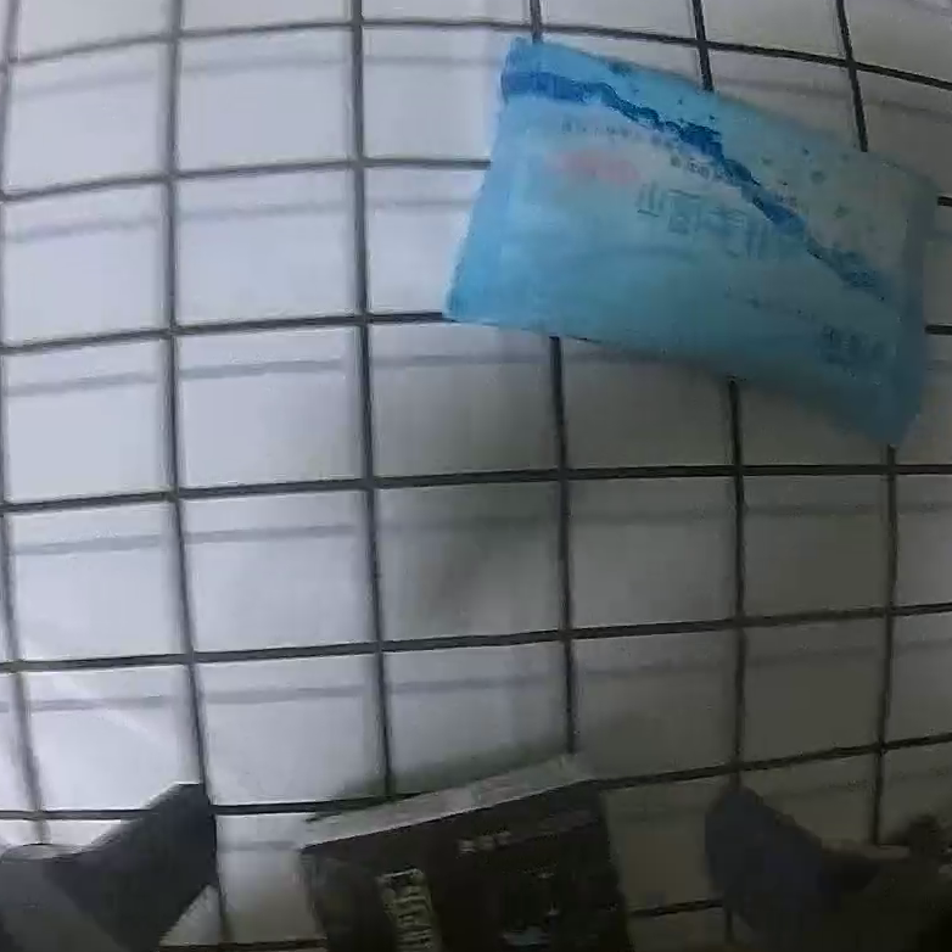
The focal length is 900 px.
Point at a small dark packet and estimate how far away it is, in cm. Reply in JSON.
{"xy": [468, 895], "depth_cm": 18.6}
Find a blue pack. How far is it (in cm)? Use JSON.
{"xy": [650, 213], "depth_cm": 17.7}
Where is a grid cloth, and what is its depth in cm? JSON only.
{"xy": [0, 427], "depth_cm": 17.9}
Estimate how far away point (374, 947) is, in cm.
18.7
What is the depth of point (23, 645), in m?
0.188
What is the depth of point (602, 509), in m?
0.194
